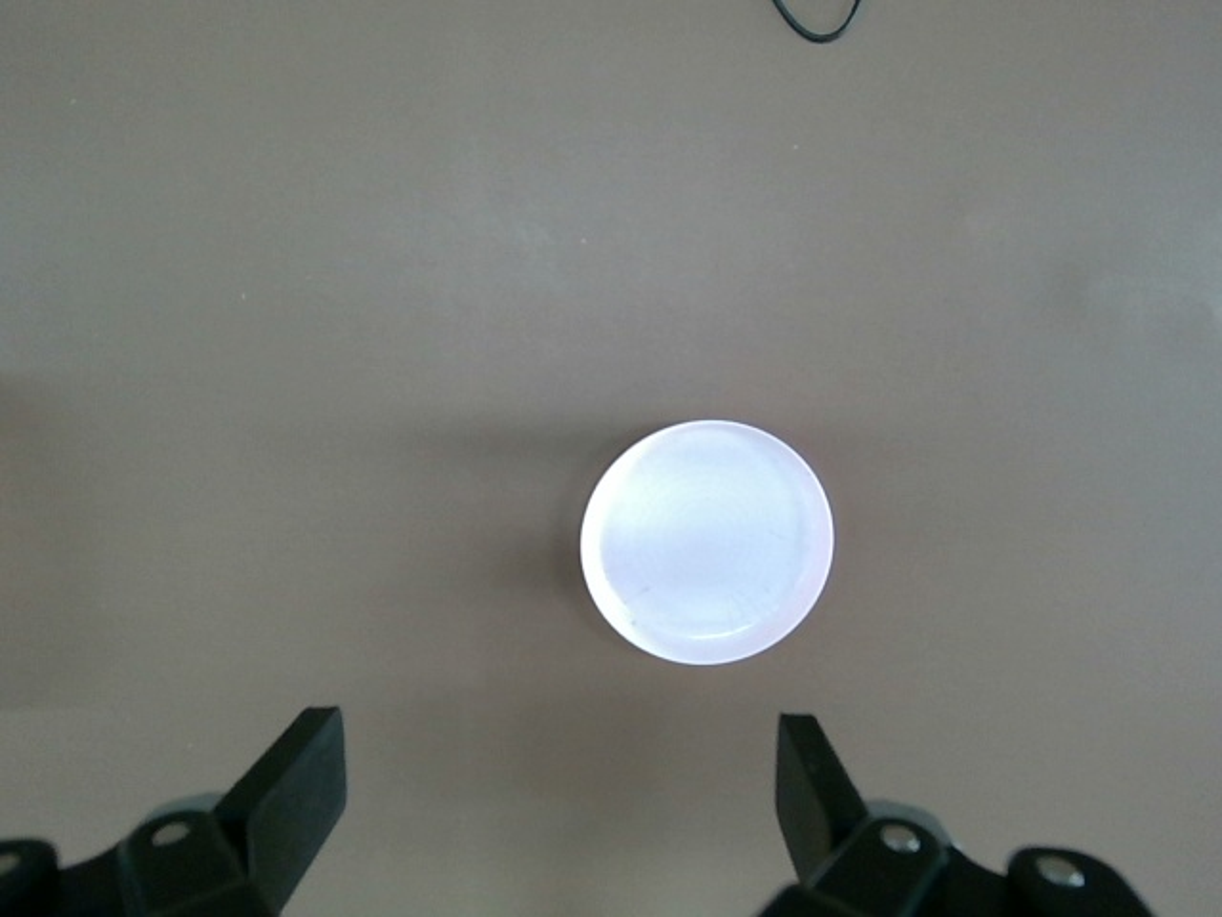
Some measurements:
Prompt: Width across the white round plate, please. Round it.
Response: 19 centimeters.

